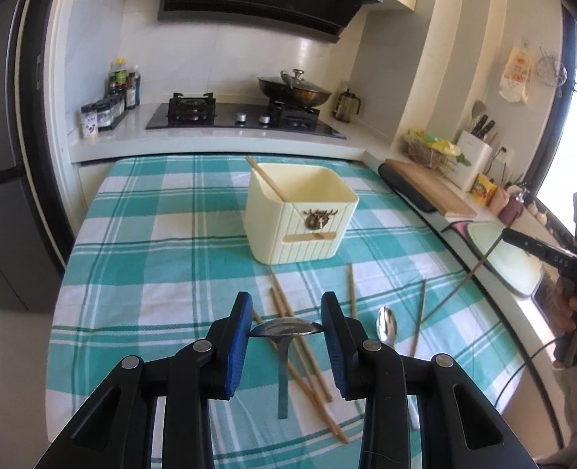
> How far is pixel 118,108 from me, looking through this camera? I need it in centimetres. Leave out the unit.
66.7
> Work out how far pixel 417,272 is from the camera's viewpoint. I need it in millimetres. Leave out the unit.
477
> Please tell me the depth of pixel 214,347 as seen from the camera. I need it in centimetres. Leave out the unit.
7.4
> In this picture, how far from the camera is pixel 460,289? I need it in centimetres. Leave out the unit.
46.1
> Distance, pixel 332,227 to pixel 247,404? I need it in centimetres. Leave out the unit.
29.0
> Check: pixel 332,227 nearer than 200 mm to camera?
no
